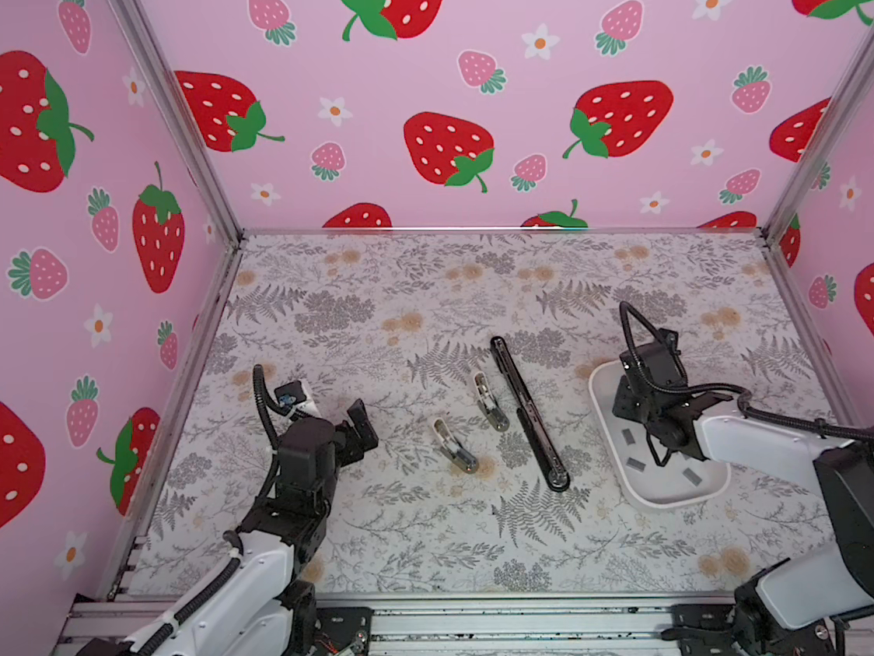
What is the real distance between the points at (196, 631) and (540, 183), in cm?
94.7
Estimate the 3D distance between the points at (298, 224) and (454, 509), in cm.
71.6
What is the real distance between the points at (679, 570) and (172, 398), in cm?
89.9
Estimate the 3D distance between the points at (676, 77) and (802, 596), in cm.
80.9
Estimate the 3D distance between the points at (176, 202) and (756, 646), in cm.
113.7
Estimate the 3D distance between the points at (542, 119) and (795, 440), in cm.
72.7
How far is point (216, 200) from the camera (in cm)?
117.1
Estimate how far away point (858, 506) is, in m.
0.458
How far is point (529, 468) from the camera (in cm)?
90.9
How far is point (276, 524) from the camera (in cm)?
63.4
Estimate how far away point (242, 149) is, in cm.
111.4
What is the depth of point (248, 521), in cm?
63.0
